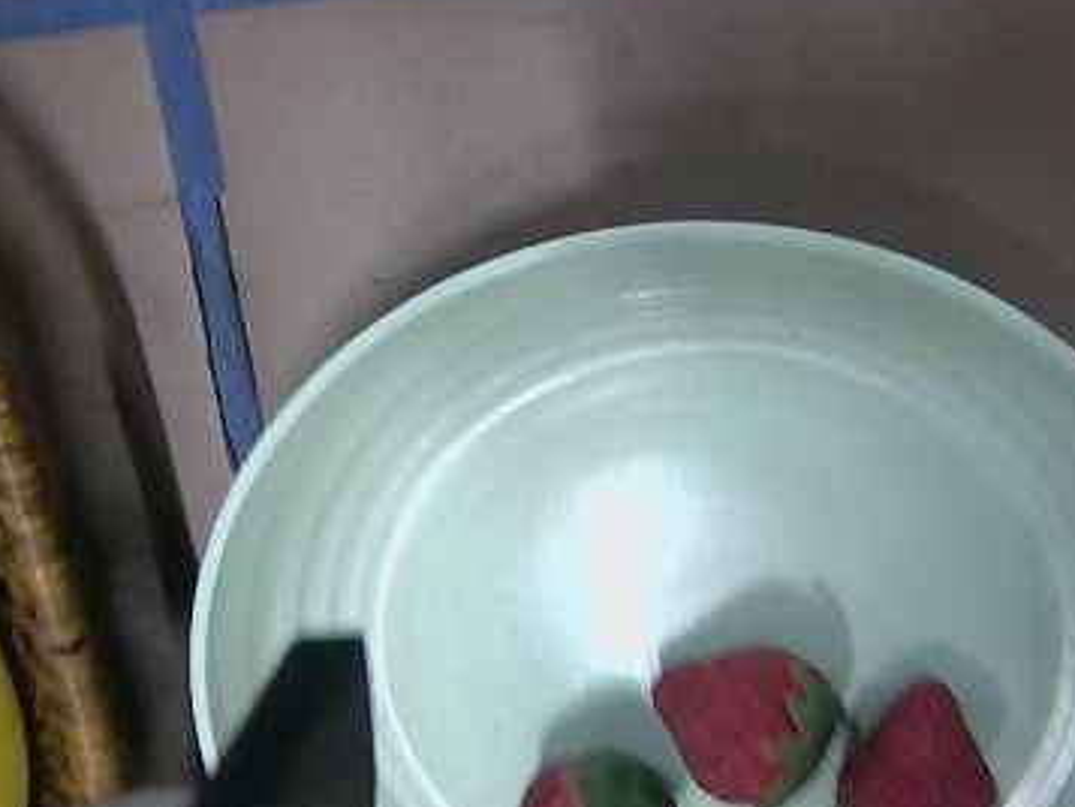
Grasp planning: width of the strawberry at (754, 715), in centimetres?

3.1 centimetres

